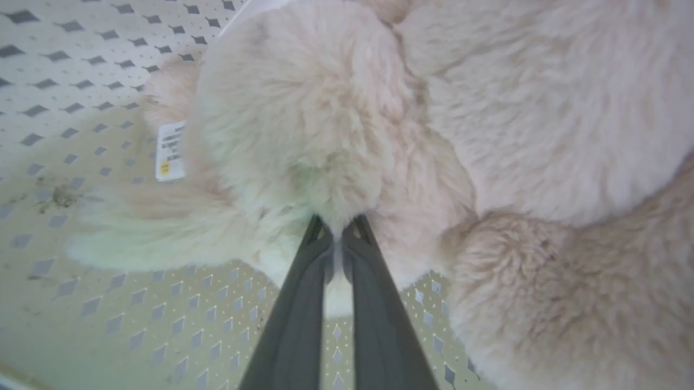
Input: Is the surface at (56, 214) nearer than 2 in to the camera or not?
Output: no
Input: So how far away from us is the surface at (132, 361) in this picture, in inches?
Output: about 4.7 in
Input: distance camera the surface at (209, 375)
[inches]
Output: about 5.6 in
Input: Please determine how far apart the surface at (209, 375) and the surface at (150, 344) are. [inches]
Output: about 1.4 in
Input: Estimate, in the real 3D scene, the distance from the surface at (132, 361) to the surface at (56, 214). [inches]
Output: about 3.0 in
